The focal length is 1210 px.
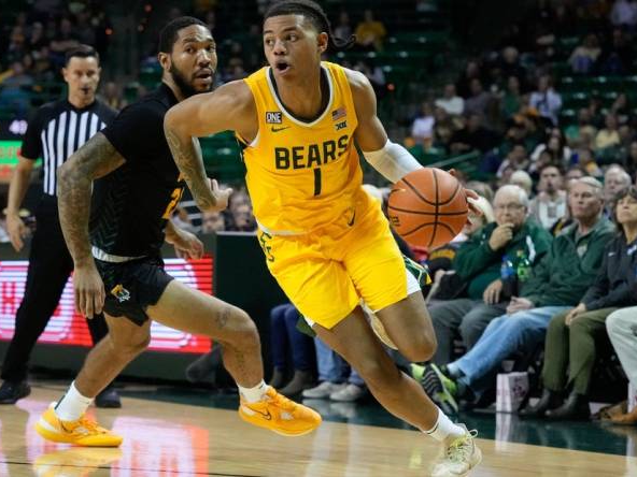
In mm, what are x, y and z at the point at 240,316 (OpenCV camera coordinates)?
(-338, 338, 5262)

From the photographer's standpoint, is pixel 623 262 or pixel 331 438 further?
pixel 623 262

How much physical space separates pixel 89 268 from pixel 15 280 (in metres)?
5.47

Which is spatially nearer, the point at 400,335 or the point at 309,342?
the point at 400,335

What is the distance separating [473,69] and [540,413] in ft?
34.5

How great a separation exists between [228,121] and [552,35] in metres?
13.9

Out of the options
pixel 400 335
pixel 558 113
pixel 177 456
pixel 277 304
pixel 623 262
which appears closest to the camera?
pixel 400 335

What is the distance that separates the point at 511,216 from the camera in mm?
8084

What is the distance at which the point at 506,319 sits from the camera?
768 cm

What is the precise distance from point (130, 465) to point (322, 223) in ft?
4.39

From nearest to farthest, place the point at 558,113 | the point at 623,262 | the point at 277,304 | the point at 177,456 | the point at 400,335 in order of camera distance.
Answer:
the point at 400,335
the point at 177,456
the point at 623,262
the point at 277,304
the point at 558,113

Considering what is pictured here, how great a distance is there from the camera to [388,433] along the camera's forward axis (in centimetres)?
648

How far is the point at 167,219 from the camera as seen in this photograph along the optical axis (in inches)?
220

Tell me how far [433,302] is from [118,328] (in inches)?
133

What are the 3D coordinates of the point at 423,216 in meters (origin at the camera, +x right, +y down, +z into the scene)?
(0.40, -0.08, 4.63)

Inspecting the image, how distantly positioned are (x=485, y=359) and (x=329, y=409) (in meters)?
1.04

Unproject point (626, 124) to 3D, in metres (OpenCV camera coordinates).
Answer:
(3.67, -1.36, 14.49)

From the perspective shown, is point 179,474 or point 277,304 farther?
point 277,304

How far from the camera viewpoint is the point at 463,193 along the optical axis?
4.69 m

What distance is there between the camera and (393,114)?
17638 mm

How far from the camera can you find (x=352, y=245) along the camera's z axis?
469cm

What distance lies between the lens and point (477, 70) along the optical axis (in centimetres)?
1745

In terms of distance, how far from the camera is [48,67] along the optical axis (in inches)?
795
